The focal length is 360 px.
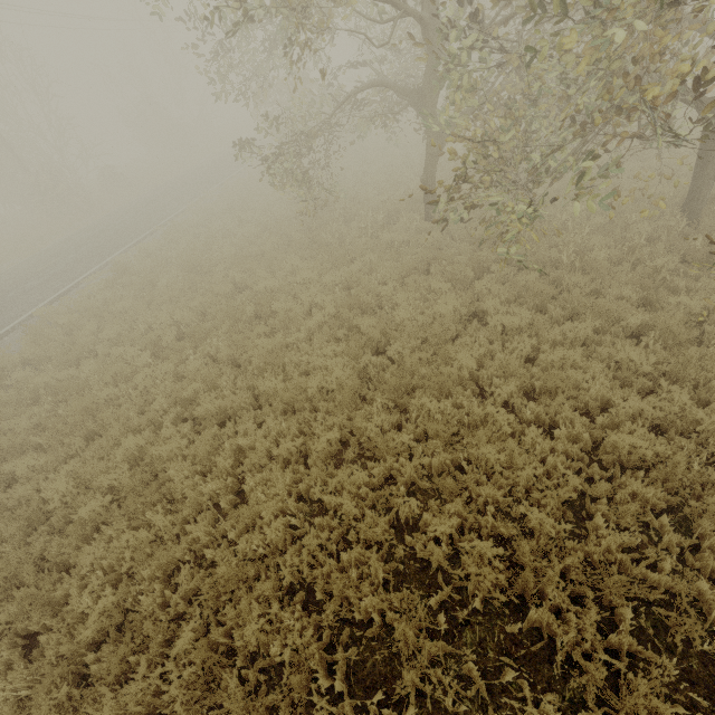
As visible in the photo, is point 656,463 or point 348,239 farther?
point 348,239

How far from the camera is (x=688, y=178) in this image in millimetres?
10664

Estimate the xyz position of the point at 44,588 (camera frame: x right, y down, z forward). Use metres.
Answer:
(-4.71, 3.47, 5.38)

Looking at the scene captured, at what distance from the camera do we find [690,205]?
8.71 meters

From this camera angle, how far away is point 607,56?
15.4 feet

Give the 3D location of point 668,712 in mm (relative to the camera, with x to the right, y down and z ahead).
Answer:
(2737, 3120, 3145)

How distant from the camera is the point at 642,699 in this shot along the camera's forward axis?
3.13 meters

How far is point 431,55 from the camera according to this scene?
9.23 m

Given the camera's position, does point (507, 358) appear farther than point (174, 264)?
No

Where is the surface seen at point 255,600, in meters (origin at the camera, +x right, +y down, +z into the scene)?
(-1.32, 3.13, 4.61)

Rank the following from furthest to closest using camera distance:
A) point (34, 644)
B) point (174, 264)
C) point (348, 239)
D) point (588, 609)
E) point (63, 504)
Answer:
point (174, 264) > point (348, 239) > point (63, 504) > point (34, 644) > point (588, 609)

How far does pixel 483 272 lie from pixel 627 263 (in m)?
3.05

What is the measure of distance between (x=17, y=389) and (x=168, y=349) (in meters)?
4.02

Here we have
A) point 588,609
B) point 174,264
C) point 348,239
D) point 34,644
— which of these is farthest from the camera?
point 174,264

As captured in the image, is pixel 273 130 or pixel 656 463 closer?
pixel 656 463

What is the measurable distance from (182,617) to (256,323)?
6728 millimetres

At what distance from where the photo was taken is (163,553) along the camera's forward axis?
5199 mm

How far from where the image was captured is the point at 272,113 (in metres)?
23.4

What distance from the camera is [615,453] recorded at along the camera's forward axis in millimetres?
5035

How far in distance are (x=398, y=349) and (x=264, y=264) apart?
6.81 metres

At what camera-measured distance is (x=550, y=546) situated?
4309 millimetres

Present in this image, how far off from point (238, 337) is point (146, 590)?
5.23 m
